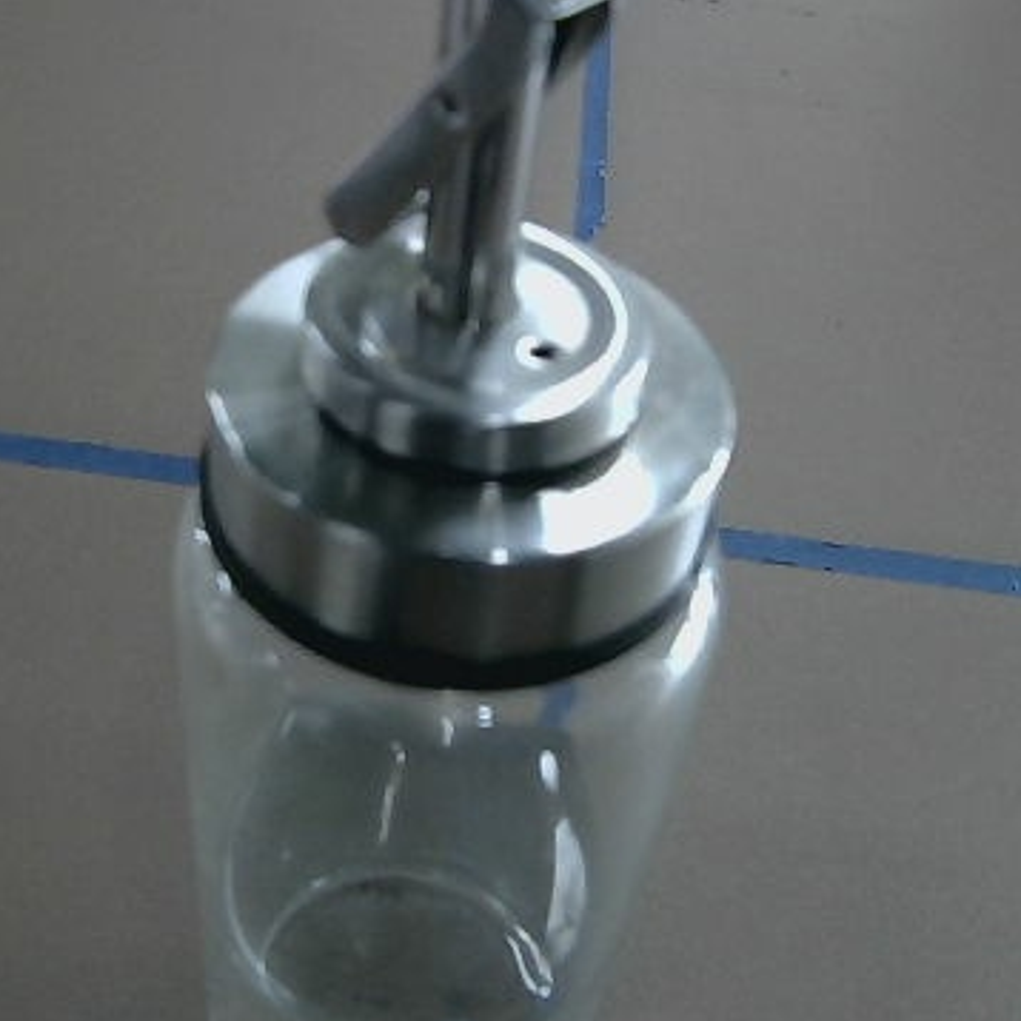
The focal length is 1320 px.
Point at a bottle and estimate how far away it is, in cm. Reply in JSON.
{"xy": [449, 568], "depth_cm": 11.2}
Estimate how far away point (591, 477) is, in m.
0.118
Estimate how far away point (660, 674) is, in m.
0.132
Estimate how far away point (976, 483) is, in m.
0.367
